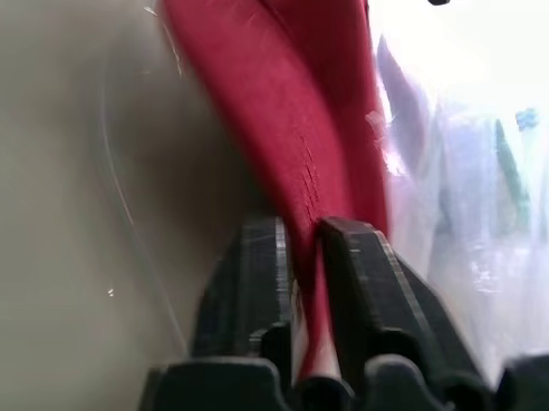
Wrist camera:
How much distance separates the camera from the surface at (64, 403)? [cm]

10.1 cm.

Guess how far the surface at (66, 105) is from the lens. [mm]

123 mm.

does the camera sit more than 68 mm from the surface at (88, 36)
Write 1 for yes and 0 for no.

1

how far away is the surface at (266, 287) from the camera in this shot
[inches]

2.9 in.

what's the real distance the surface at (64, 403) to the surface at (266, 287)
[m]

0.064 m.

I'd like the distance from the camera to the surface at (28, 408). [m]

0.095 m.

